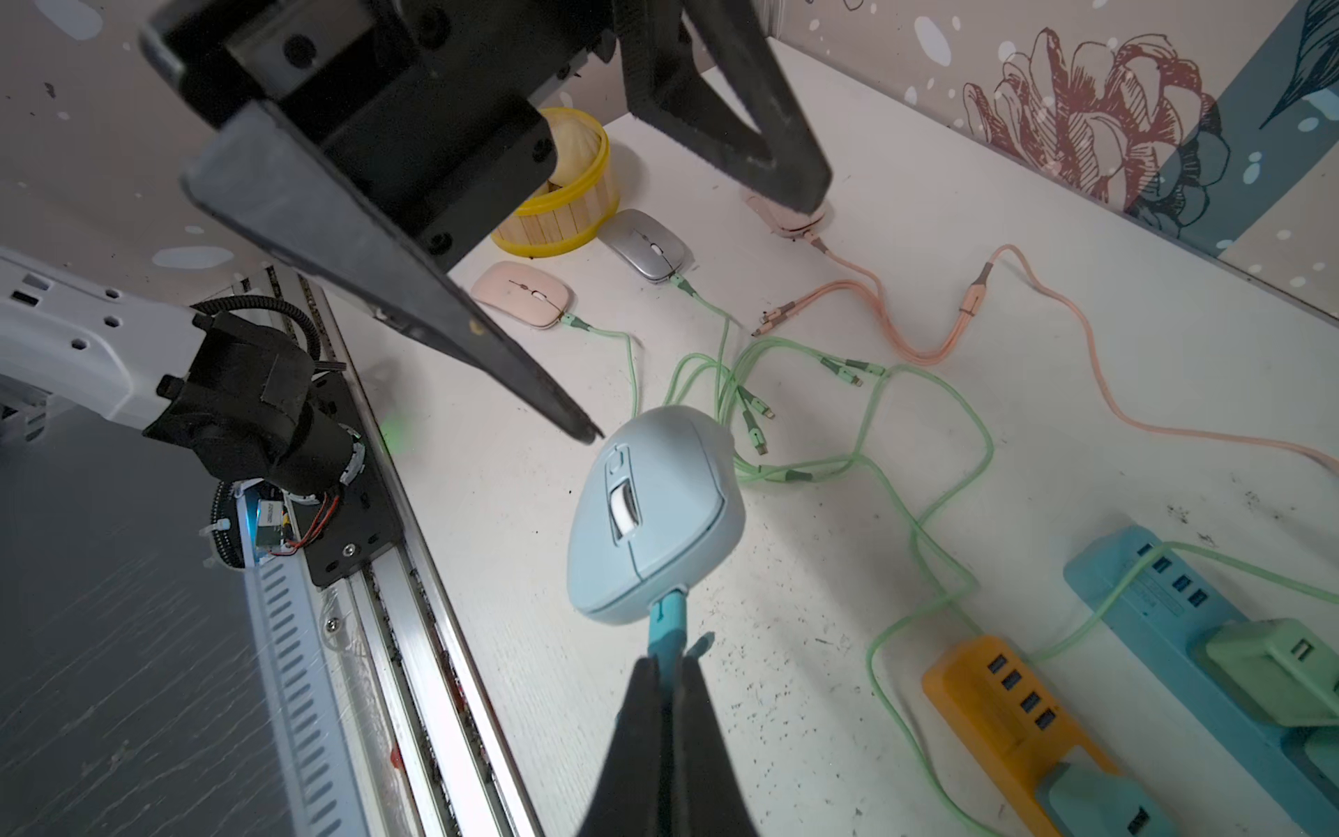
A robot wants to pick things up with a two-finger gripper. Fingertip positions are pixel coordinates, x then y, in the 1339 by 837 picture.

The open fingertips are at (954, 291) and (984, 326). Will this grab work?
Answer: Yes

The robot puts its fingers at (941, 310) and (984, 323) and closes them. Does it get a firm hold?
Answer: Yes

